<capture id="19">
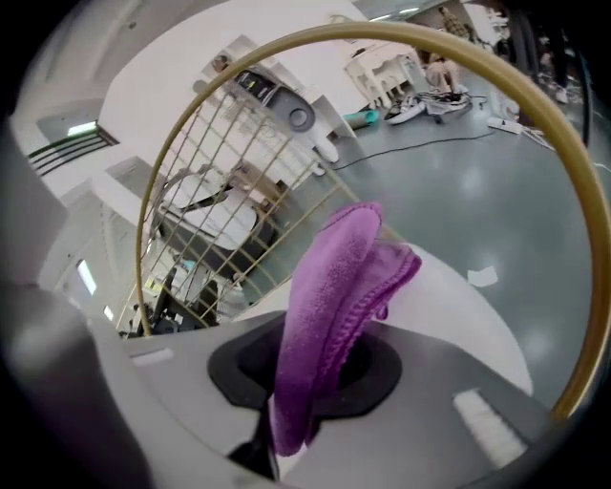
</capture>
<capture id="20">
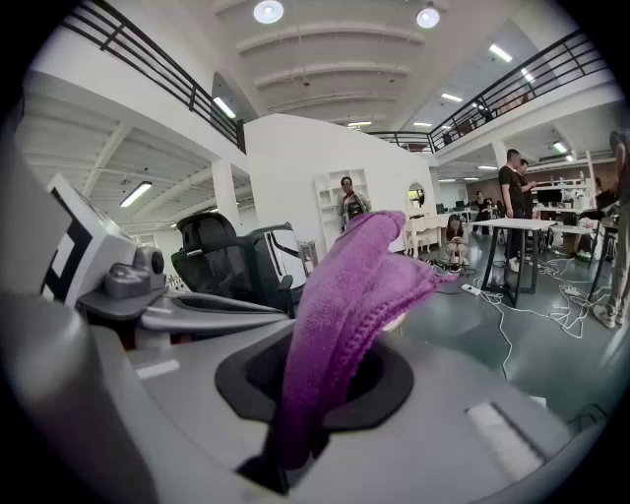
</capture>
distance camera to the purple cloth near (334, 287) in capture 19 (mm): 66
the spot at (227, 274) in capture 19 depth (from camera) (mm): 1316
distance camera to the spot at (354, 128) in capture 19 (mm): 1512
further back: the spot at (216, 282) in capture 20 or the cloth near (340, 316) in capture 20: spot at (216, 282) in capture 20
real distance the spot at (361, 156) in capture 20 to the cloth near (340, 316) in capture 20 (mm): 3291
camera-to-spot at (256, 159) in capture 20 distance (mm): 2757
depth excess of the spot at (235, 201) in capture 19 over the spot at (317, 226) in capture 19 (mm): 194
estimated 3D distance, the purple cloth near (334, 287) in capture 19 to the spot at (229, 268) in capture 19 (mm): 1470
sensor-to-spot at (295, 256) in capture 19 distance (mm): 1021
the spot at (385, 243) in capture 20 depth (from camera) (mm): 82
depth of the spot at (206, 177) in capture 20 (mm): 2461
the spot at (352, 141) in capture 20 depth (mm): 2589
